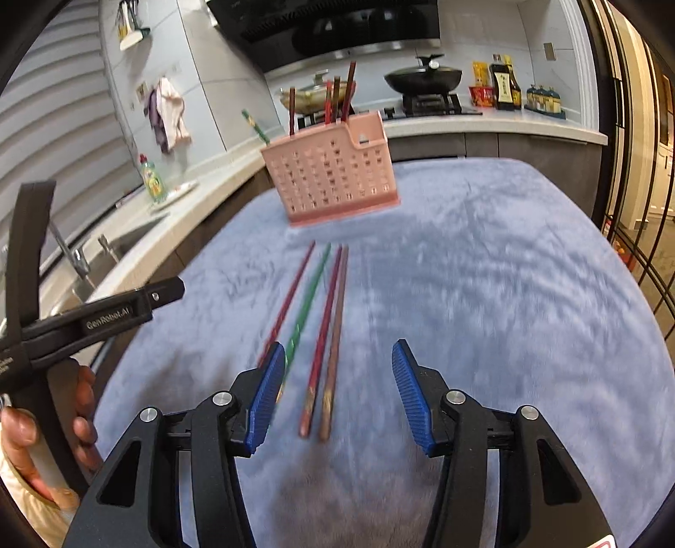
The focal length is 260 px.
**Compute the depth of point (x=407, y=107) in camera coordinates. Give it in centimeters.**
Around 86.7 cm

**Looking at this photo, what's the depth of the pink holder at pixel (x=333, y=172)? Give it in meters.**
Around 0.354 m

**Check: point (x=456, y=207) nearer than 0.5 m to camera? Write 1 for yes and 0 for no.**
1

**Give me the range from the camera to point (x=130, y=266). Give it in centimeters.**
Around 36.0 cm

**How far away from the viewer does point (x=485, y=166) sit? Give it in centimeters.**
Around 43.4 cm

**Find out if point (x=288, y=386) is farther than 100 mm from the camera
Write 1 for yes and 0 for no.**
1

